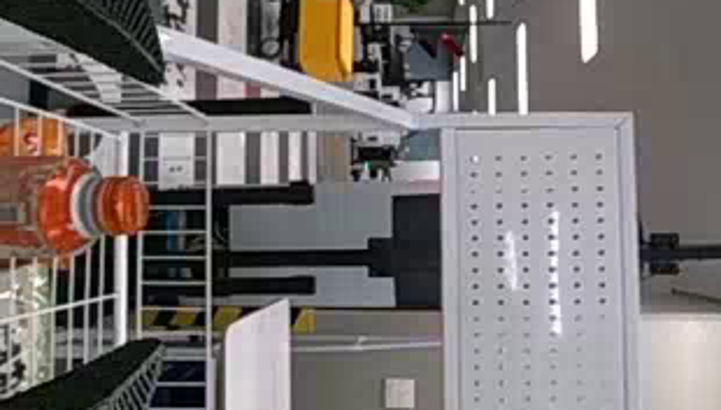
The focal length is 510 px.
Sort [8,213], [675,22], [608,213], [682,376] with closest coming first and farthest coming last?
[8,213] < [608,213] < [682,376] < [675,22]

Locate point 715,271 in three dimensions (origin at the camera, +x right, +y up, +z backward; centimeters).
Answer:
(168.5, -31.5, -236.1)

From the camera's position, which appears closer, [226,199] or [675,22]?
[226,199]

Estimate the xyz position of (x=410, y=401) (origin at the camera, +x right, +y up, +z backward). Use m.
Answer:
(0.210, -0.830, -2.112)

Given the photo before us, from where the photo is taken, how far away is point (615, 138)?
502 millimetres

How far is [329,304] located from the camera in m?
2.210

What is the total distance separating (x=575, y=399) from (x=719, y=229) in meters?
2.407

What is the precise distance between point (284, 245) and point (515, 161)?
1.823 metres

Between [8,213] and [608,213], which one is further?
[608,213]

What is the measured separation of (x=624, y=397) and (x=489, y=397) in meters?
0.134

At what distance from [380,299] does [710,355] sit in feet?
4.437

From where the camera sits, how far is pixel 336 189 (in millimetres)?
2280

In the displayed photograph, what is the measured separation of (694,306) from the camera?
2.168 m

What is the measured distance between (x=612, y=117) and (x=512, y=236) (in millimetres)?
156

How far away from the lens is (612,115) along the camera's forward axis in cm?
50.4

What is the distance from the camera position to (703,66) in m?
2.529

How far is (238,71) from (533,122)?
30.4 cm

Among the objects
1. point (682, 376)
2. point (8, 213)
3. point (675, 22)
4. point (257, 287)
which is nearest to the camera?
point (8, 213)

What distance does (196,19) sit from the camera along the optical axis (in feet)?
9.521

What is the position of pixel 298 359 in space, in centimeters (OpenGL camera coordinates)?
(-27.0, -67.6, -219.3)

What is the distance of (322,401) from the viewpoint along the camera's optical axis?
7.112 feet

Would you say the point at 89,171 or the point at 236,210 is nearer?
the point at 89,171

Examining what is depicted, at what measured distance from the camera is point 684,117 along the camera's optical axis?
105.49 inches
